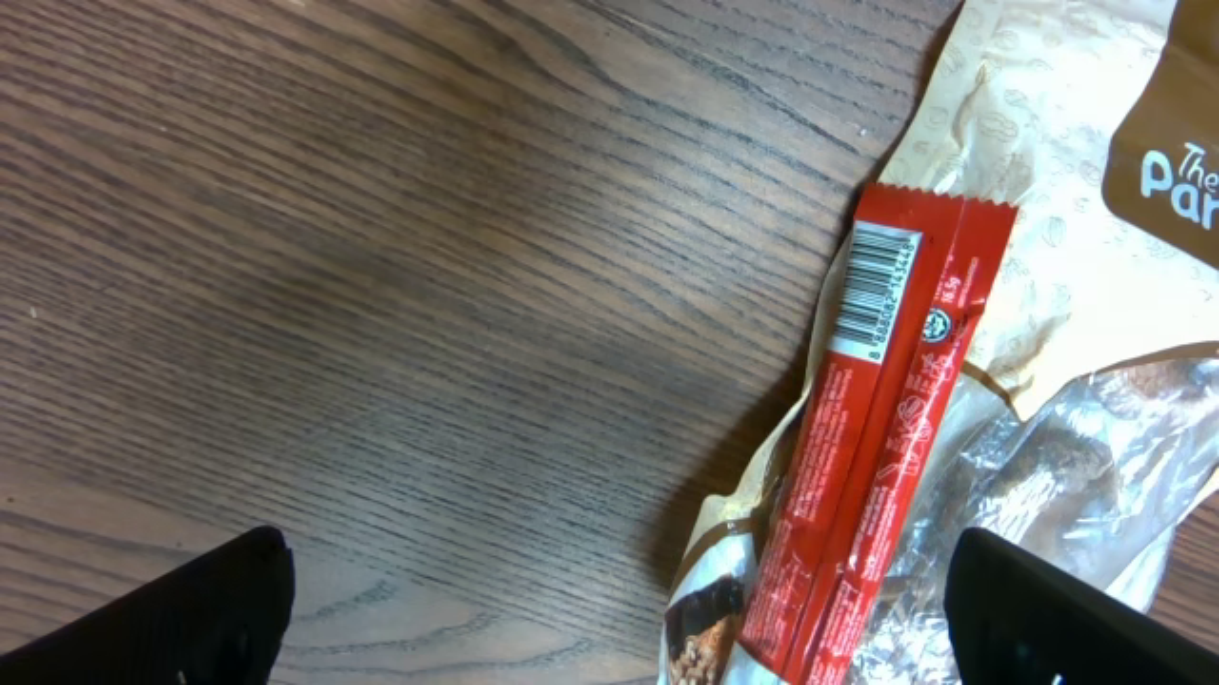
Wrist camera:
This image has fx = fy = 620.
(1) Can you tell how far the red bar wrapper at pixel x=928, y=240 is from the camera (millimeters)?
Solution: approximately 144 millimeters
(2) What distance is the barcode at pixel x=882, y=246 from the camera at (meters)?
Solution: approximately 0.148 meters
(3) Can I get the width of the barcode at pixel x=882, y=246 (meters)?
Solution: approximately 0.013 meters
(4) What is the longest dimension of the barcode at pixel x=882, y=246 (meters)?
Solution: approximately 0.032 meters
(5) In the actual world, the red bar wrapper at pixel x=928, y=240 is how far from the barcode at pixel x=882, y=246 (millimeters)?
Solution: approximately 10 millimeters
